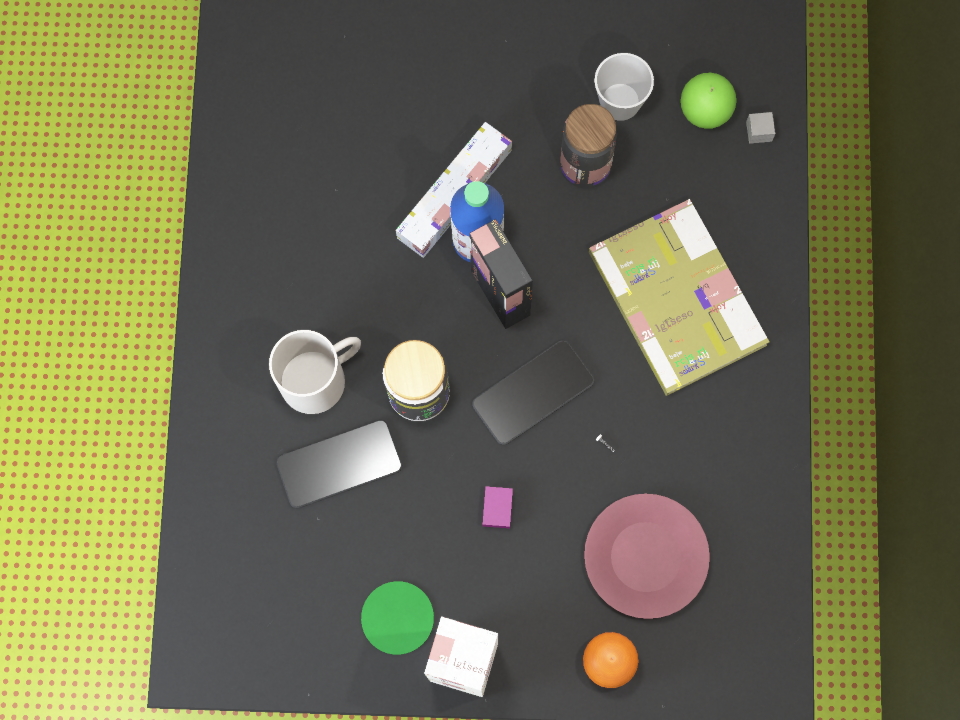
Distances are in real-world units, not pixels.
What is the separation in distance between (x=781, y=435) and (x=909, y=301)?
2.272ft

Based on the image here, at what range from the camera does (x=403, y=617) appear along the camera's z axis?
88.23 inches

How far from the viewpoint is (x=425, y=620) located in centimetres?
224.0

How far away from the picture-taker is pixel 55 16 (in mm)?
3314

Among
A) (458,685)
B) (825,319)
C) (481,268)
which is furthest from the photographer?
(825,319)

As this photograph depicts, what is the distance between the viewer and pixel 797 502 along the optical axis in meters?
2.27

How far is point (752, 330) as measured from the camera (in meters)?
2.31

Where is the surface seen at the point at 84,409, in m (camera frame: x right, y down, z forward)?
(-0.717, 0.090, 3.136)

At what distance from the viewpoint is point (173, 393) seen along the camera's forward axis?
231.6cm

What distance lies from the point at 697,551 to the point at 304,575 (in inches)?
20.20

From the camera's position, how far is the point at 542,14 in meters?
2.44

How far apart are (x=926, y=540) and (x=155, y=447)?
1354mm

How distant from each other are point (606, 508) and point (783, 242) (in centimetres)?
44.4

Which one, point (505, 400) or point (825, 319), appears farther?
point (825, 319)

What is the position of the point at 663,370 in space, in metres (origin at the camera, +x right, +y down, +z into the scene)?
(0.244, 0.014, 2.296)

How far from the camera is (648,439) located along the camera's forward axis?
7.533 feet

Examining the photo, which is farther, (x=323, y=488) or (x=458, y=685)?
(x=323, y=488)
